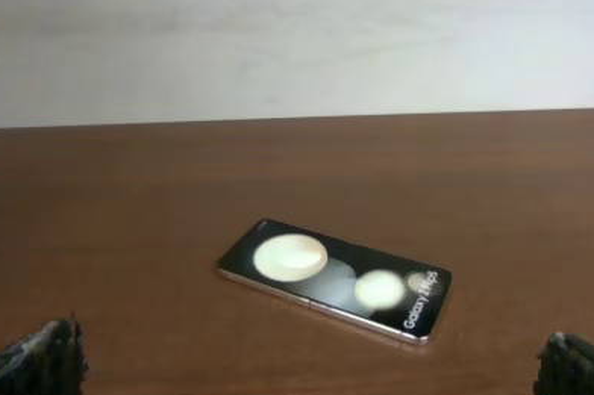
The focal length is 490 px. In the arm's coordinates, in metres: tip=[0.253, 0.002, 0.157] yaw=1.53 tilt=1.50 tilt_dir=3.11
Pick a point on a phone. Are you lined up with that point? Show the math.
Phone: pixel (361, 285)
Where the gripper would land if lowered vertically: below the picture
Gap right in the picture ≈ 0.021 m
Gap up in the picture ≈ 0.200 m
Picture right, in the arm's axes = (cos(yaw), sin(yaw)) = (cos(1.53), sin(1.53)) = (0.041, 0.999)
Picture up, in the arm's axes = (-sin(yaw), cos(yaw)) = (-0.999, 0.041)
Move = gap right × picture right + gap up × picture up = 0.021 × (0.041, 0.999) + 0.200 × (-0.999, 0.041) = (-0.199, 0.029) m
Target = tip + move = (0.253, 0.002) + (-0.199, 0.029) = (0.054, 0.031) m
Distance to move = √((-0.199)² + 0.029²) = 0.201 m
Lined up (within 0.02 m)? 0.201 ≥ 0.02, so no
